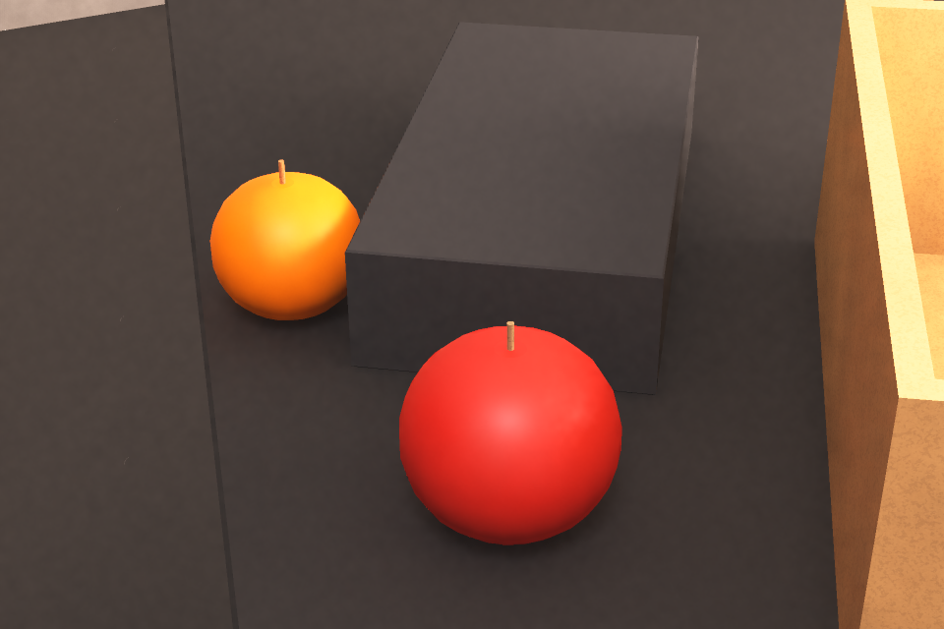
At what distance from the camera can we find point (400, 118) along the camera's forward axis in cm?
84.5

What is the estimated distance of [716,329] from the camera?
2.175 ft

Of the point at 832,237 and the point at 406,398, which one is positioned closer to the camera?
the point at 406,398

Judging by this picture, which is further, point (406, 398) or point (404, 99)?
point (404, 99)

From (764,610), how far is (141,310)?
1.805 meters

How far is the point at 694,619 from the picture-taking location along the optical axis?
20.20 inches

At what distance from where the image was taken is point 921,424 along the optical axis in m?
0.416

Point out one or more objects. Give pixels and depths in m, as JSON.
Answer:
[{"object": "box", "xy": [531, 200], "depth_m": 0.646}]

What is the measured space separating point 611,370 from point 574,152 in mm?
114

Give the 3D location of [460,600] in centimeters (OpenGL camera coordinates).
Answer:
(-0.4, -9.6, -52.2)

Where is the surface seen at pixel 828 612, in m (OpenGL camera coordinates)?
(0.118, -0.099, -0.515)

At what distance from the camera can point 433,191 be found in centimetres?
65.3

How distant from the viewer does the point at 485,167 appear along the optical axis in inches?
26.43

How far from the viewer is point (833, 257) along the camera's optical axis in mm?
627

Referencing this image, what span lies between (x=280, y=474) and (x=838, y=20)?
0.542 metres

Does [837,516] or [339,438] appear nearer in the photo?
[837,516]

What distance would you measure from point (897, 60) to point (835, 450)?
0.638 ft

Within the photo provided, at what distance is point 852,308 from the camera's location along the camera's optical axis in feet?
1.782
